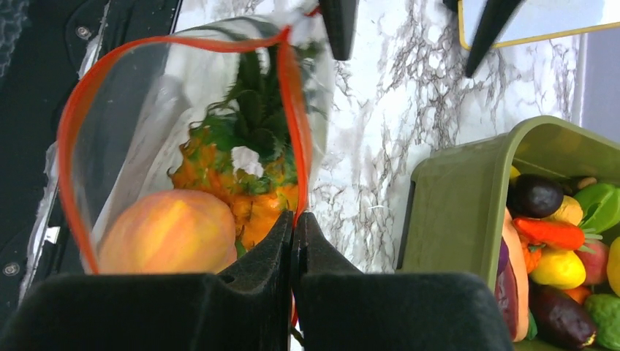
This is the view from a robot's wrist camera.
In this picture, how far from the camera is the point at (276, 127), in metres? about 0.197 m
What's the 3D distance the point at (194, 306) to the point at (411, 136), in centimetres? about 47.0 cm
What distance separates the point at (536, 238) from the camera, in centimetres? about 40.2 cm
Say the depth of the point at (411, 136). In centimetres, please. about 46.8 cm
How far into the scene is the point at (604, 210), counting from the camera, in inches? about 17.8 in
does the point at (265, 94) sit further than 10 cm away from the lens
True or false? true
